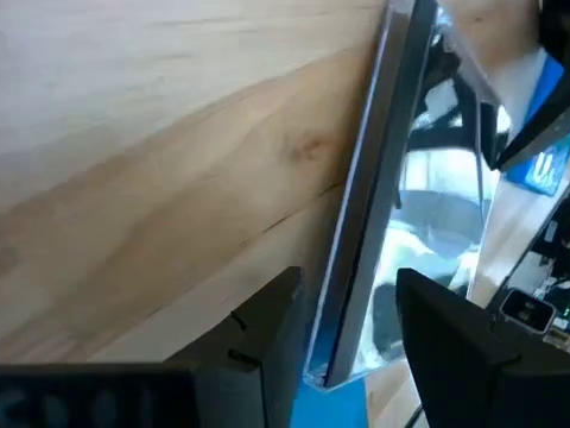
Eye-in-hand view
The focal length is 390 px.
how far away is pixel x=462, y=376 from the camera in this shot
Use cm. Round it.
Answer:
7 centimeters
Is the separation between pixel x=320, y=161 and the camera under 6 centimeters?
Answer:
nope
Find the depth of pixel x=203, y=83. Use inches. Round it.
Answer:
4 inches
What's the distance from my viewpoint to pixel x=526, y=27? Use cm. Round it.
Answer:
22 centimeters
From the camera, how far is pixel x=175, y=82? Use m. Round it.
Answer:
0.09 meters
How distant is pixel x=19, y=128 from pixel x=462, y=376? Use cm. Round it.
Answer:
9 centimeters
